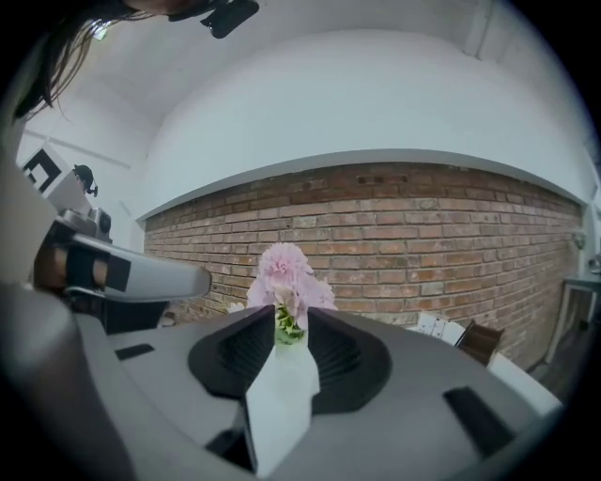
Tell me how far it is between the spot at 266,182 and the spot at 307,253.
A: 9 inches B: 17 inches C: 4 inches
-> B: 17 inches
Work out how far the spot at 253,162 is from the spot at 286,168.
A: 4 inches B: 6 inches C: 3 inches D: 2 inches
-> B: 6 inches
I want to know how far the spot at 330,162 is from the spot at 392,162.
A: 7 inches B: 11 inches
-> B: 11 inches
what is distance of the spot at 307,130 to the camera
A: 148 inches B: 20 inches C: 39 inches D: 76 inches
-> B: 20 inches
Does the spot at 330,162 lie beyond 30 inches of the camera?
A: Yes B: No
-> B: No
